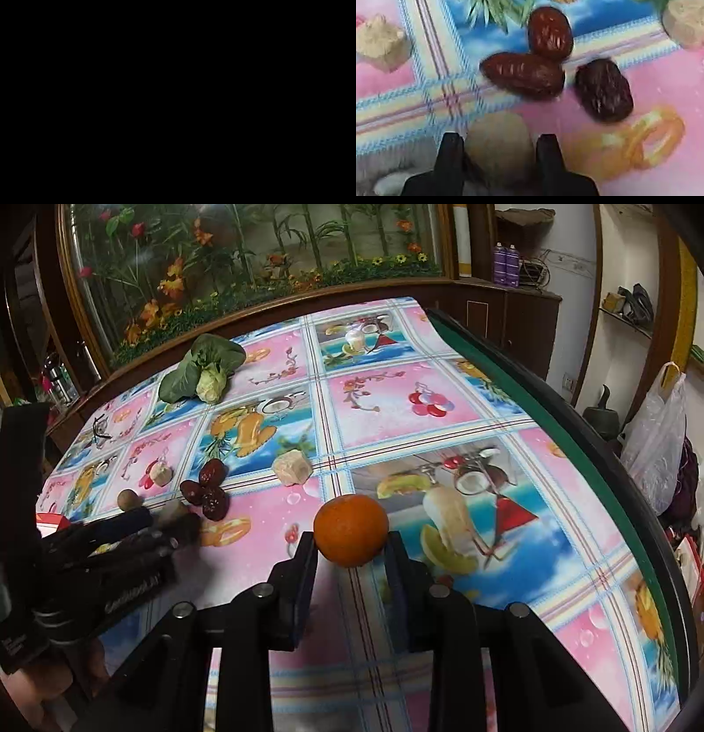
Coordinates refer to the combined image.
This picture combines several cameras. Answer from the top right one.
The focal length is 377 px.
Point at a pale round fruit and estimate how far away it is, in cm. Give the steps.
Position in the image: (501, 149)
Edge pixels: (492, 112), (508, 186)
Size in pixels = sqrt((508 - 492)^2 + (186 - 112)^2) = 76 px
Real size: about 2.5 cm
Depth = focal length * real size / size in pixels = 377 * 2.5 / 76 = 12.4 cm
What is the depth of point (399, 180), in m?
0.12
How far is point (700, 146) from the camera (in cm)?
12.4
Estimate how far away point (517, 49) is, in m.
0.15
